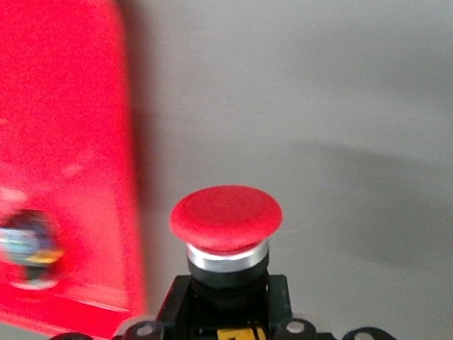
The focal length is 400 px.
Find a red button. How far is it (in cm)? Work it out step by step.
Position in the image: (224, 218)
Endpoints: (170, 219), (281, 219)
Apparent size = 281 - 170 = 111 px
Physical size ≈ 3.6 cm
Distance = focal length * physical size / apparent size = 400 * 3.6 / 111 = 13.0 cm
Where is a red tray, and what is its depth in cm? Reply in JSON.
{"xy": [26, 130], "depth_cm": 31.5}
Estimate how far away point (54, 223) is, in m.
0.356
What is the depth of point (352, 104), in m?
0.247
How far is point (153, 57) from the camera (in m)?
0.262
